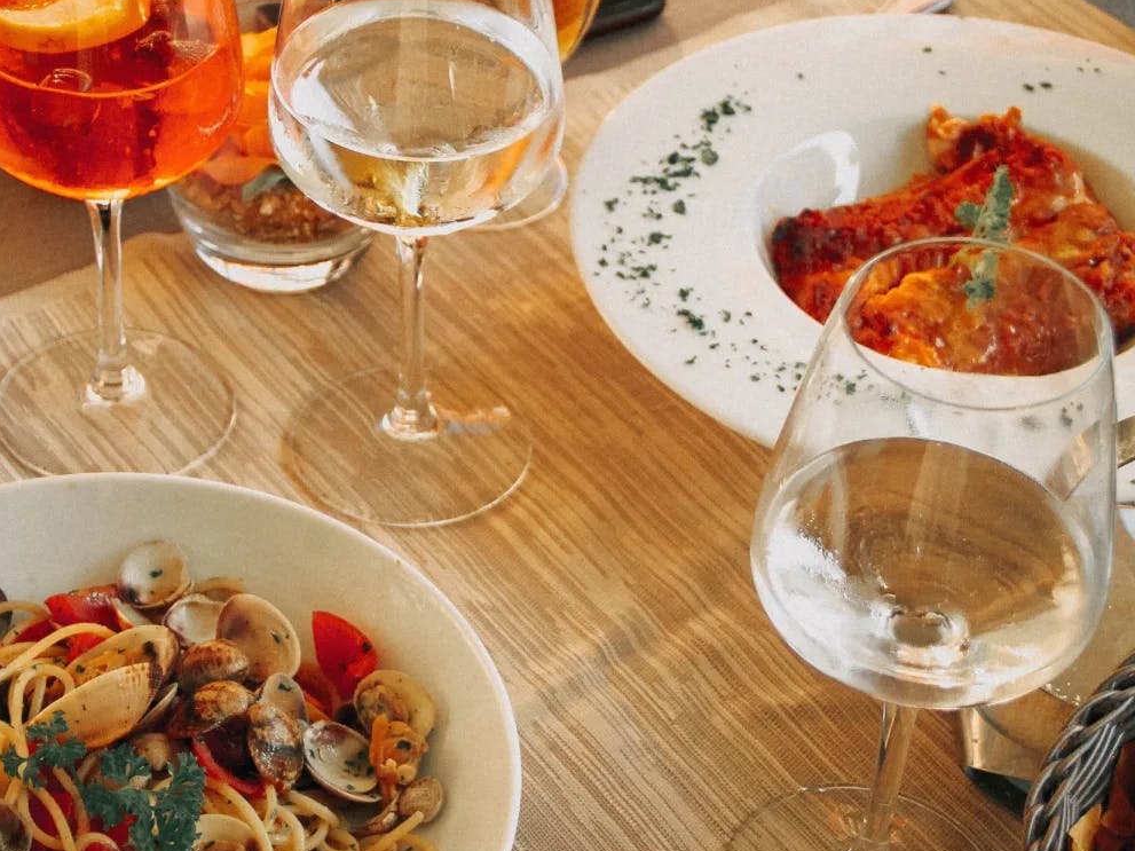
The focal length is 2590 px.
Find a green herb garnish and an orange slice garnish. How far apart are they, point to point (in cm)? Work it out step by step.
Green herb garnish: at (986, 229), depth ≈ 84.5 cm
Orange slice garnish: at (70, 12), depth ≈ 75.5 cm
Offset across the image ≈ 29.2 cm
Depth offset = 84.5 - 75.5 = 9.0 cm
Straight-line distance = √(offset across the image² + depth offset²) = √(29.2² + 9.0²) = 30.6 cm
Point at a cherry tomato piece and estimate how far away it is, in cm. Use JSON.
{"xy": [343, 651], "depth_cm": 71.3}
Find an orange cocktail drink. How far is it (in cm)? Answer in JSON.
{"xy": [96, 65], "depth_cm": 75.8}
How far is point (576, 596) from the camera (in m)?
0.78
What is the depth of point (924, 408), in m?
0.61
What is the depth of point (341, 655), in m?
0.71
